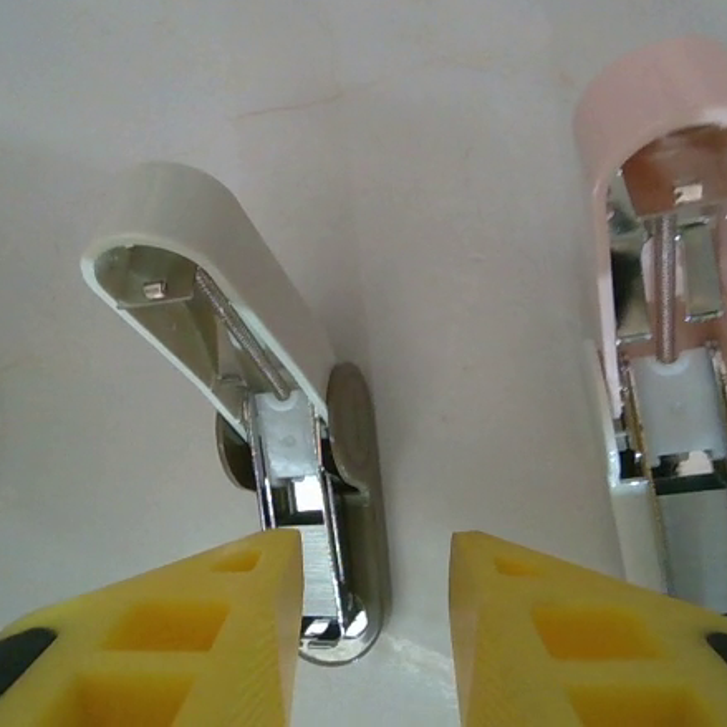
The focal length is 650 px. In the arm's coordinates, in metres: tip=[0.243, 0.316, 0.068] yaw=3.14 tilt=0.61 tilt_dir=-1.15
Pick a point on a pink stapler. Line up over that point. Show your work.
Pink stapler: at (678, 149)
Where the gripper would land: (442, 500)
Error right in the picture ≈ 0.040 m
Error up in the picture ≈ 0.054 m
Picture right, in the arm's axes = (cos(yaw), sin(yaw)) = (cos(3.14), sin(3.14)) = (-1.000, 0.002)
Picture up, in the arm's axes = (-sin(yaw), cos(yaw)) = (-0.002, -1.000)
Move = error right * picture right + error up * picture up = 0.040 * (-1.000, 0.002) + 0.054 * (-0.002, -1.000) = (-0.040, -0.054) m
Target = tip + move = (0.243, 0.316) + (-0.040, -0.054) = (0.203, 0.262) m
Distance to move = sqrt((-0.040)^2 + (-0.054)^2) = 0.067 m
Already lined up (within 0.02 m)? 0.067 >= 0.02, so no
